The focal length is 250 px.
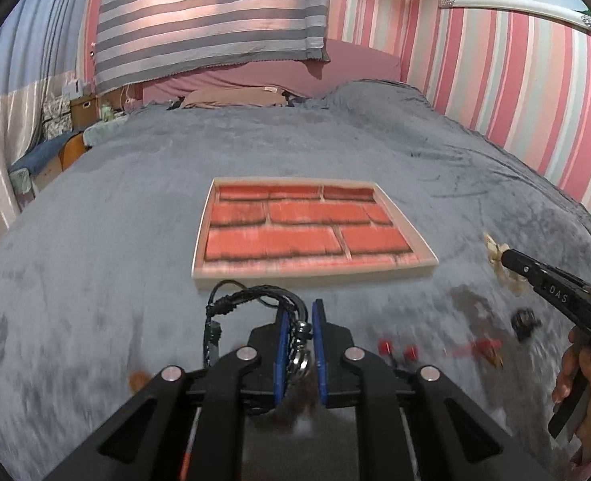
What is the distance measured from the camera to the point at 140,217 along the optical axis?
0.38 meters

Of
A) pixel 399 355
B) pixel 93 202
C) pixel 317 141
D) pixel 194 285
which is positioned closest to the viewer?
pixel 399 355

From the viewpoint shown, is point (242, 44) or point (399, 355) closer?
point (399, 355)

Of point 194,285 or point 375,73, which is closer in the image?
point 194,285

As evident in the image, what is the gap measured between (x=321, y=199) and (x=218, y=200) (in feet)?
0.66

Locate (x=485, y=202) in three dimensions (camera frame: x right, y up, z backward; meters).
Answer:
(0.481, 0.097, -0.482)

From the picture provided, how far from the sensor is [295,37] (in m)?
1.30

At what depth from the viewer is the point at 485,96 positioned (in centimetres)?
90.1

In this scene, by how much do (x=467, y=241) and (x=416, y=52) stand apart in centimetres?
185.1

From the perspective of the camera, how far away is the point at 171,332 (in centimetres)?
23.0

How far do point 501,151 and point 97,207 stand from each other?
150.8 cm

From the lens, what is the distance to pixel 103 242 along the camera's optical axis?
1.049 ft

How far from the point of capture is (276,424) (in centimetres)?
16.8

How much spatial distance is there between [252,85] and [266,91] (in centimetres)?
13.8

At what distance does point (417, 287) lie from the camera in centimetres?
31.8

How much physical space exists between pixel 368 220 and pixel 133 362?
42.2 centimetres

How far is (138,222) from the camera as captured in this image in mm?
370

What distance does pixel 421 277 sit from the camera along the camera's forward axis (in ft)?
1.09

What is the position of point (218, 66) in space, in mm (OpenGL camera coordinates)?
(-544, 1210, -1342)

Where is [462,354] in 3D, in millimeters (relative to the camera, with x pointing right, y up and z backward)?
(205, -141, -229)

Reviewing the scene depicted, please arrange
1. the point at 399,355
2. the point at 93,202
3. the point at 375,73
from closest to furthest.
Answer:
the point at 399,355
the point at 93,202
the point at 375,73

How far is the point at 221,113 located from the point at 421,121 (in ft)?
3.10

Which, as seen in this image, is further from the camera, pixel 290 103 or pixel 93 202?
pixel 290 103
